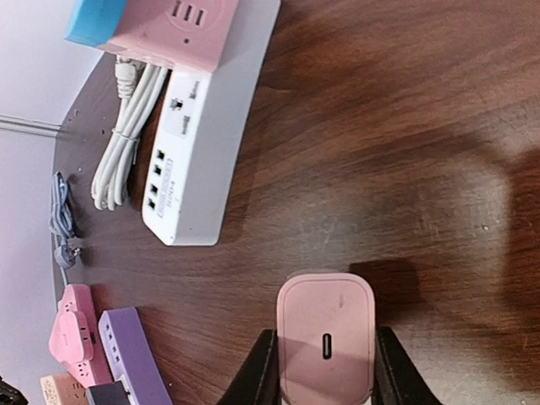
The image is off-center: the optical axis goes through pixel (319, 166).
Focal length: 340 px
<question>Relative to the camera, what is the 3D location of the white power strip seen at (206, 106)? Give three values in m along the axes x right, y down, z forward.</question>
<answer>(-0.058, -0.030, 0.163)</answer>
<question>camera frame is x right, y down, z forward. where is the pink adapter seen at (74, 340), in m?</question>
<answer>(-0.300, 0.213, 0.294)</answer>
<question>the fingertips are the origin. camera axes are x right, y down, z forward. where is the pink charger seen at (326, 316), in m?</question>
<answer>(0.000, -0.013, -0.005)</answer>
